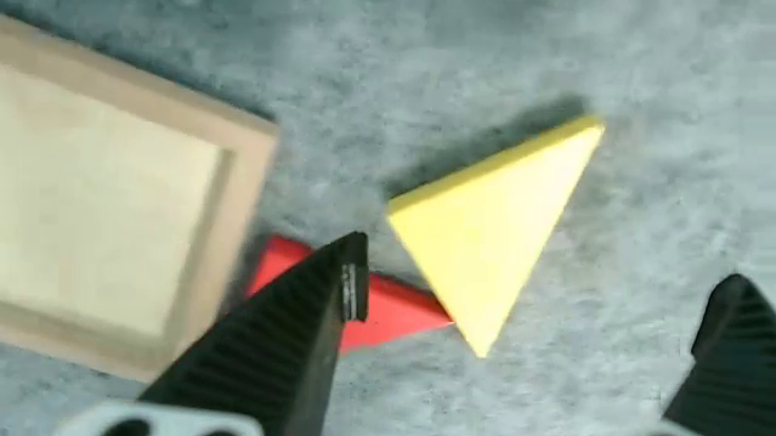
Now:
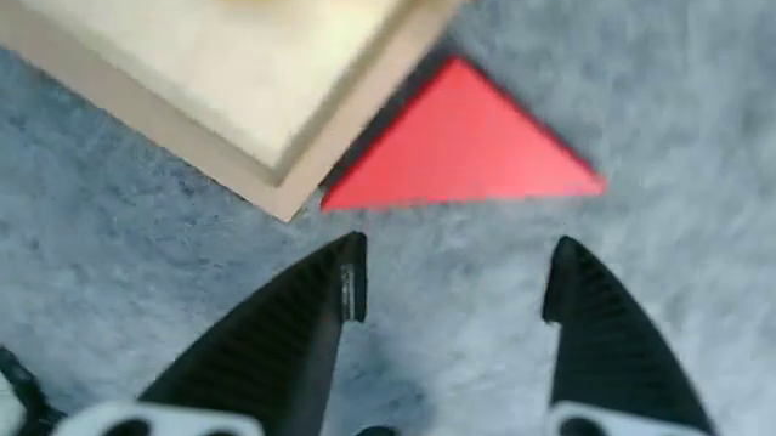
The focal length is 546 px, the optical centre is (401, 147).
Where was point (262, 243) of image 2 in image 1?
hidden
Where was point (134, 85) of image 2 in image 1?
[18, 310]
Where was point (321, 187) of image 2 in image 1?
hidden
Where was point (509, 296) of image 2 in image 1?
[409, 412]
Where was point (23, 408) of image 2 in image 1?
out of view
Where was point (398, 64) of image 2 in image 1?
[218, 264]
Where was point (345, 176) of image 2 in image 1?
hidden
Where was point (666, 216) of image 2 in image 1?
[528, 326]
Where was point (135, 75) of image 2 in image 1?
[16, 302]
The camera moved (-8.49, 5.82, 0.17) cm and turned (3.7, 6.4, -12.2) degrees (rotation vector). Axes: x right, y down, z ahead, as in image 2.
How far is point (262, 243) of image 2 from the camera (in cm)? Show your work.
In image 1: hidden, so can't triangulate
Depth ≈ 20.0 cm
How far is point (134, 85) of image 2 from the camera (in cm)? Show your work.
In image 1: (18, 310)
Lens distortion: small
Corrected for the turn = (18, 310) rotated by (-3.7, -6.4, 12.2) degrees = (-123, 265)
Parallax in x = -123 - 134 = -257 px
Pixels from centre = -123 - 401 = -524 px
Depth = (focal length · move right - pixels from centre · move ahead) / parallax = (546 · (-8.49) - (-524) · 0.17) / (-257) = (-4635.54 - (-89.08)) / (-257) = -4546.46 / (-257) = 17.7 cm
